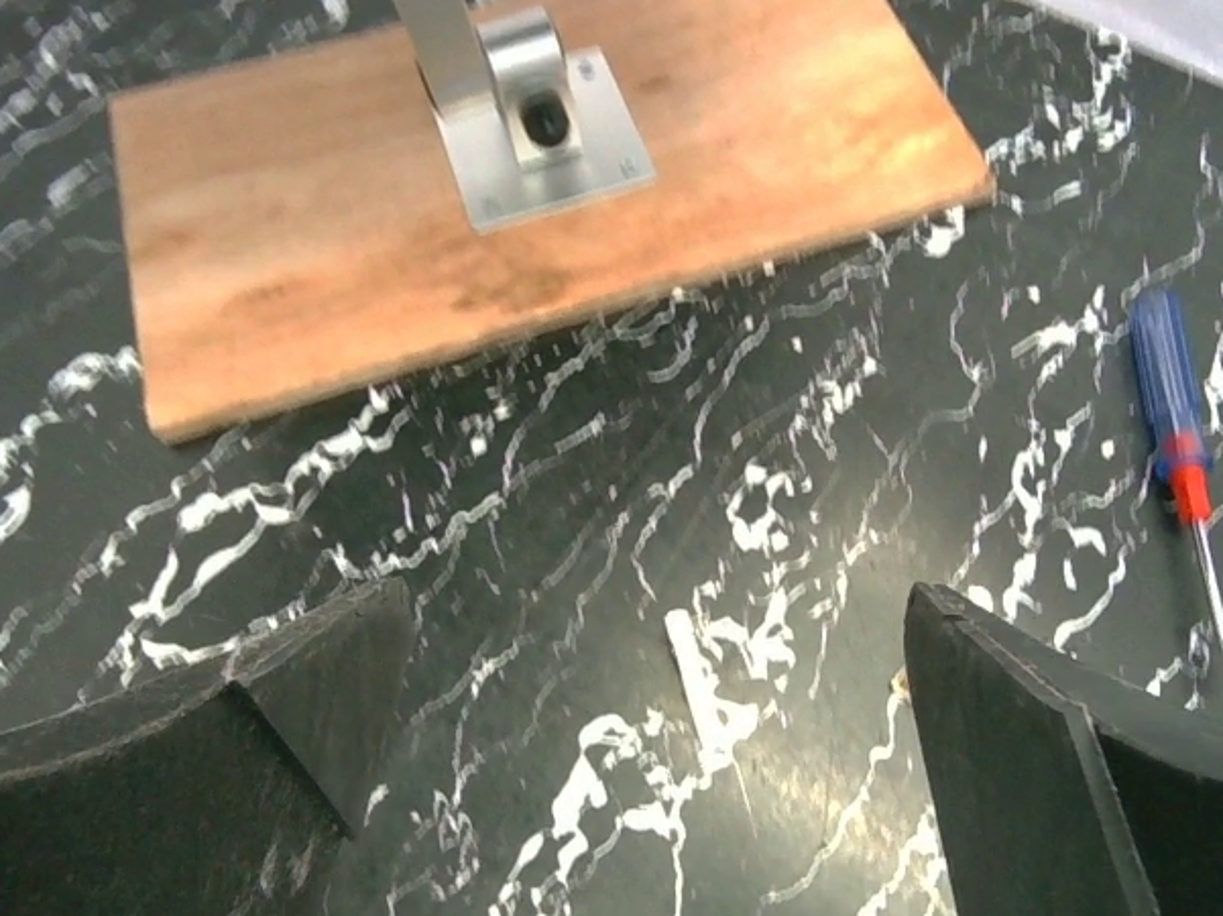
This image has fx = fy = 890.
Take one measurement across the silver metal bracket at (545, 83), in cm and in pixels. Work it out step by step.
Real span ≈ 9.7 cm
Opposite edges: (437, 121), (605, 63)
Apparent span = √((605 − 437)² + (121 − 63)²) = 178 px
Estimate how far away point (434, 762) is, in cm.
36.2
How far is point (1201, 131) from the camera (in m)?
0.49
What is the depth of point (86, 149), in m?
0.49
